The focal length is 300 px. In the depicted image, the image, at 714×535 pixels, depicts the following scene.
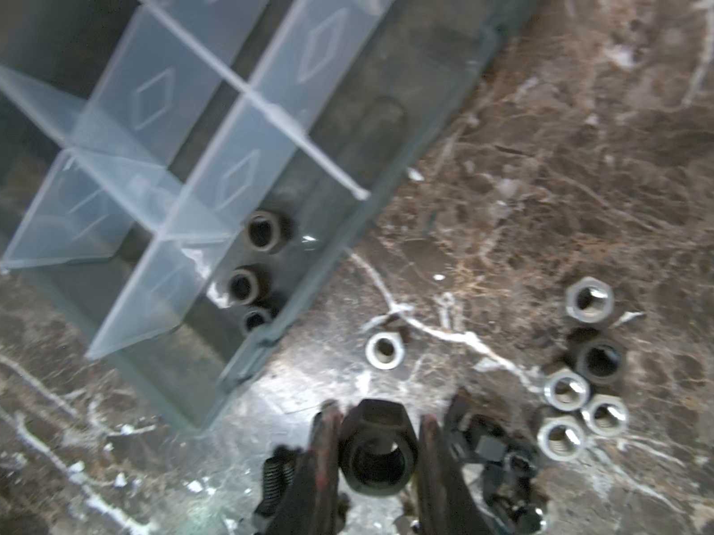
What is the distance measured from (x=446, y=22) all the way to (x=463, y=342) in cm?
16.8

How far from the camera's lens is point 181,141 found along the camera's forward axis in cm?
19.7

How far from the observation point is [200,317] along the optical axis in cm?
21.0

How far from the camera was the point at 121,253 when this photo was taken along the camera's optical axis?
0.219 m

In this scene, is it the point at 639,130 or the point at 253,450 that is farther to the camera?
the point at 253,450

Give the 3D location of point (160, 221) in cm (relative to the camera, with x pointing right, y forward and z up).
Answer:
(-9.3, 15.1, 2.1)

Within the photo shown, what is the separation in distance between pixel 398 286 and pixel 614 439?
14.6 cm

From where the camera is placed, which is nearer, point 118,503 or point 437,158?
point 437,158

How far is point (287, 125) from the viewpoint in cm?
12.8

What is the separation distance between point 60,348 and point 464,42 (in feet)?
1.109

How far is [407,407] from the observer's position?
18.5 cm

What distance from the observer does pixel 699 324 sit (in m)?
0.145

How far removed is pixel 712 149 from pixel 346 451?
8.51 inches

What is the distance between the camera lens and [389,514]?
194mm

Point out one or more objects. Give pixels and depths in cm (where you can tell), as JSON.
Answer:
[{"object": "marble table", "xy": [646, 162], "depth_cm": 14.5}, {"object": "organizer box", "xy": [415, 139]}]

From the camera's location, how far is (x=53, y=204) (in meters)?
0.163

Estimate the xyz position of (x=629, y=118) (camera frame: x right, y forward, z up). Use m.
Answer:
(0.142, 0.145, 0.072)
